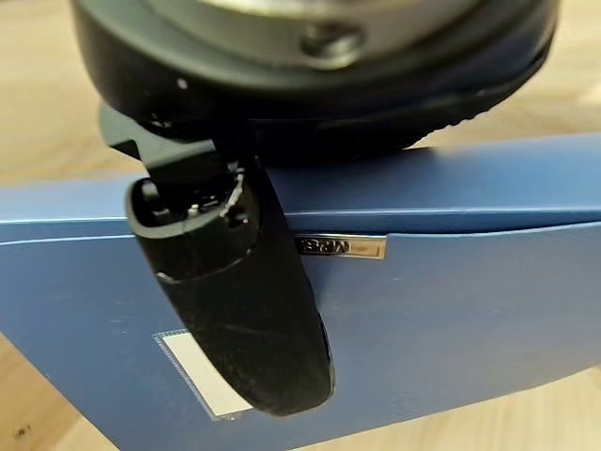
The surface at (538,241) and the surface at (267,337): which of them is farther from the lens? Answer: the surface at (538,241)
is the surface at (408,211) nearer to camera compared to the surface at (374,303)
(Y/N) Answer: Y
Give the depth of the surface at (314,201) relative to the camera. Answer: 8.4 centimeters
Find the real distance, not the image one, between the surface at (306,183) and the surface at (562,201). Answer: 7.7 centimeters
